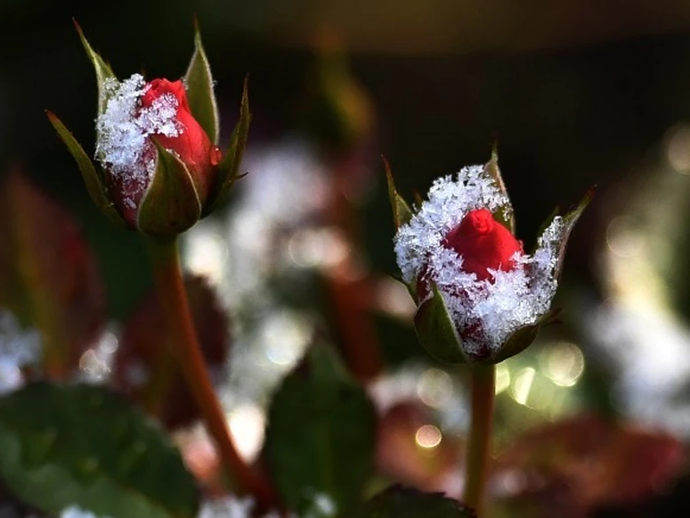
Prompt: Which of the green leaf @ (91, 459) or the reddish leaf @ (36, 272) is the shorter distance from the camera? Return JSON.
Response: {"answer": "green leaf"}

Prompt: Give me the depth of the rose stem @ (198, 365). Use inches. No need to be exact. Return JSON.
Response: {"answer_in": 9}

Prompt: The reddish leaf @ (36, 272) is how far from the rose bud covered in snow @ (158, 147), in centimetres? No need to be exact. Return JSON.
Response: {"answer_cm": 8}

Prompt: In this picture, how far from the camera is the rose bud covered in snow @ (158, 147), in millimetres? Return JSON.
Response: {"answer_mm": 188}

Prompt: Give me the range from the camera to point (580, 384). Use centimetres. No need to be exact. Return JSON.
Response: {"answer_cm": 34}

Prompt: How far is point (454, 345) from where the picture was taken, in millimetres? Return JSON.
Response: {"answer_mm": 186}

